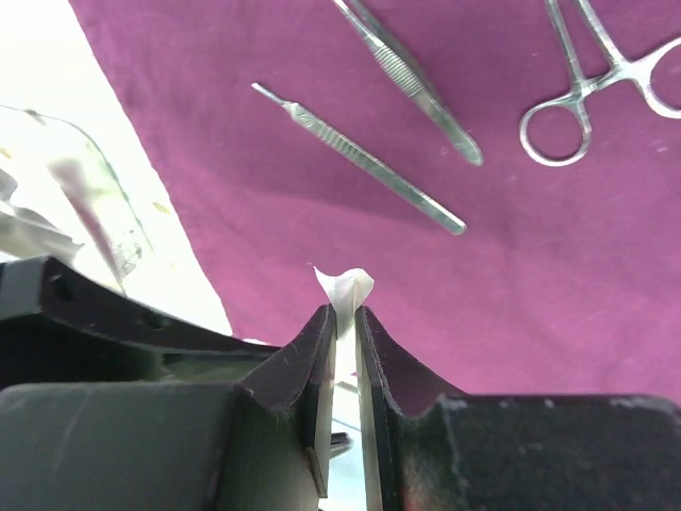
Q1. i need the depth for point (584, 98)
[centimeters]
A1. 15 cm

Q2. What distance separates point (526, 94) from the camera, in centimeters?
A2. 16 cm

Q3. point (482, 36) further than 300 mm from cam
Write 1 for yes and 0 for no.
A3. 0

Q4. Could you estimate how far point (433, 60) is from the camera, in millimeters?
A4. 160 mm

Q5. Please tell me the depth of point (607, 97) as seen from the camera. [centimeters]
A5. 14 cm

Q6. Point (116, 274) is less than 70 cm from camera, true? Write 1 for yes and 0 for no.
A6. 1

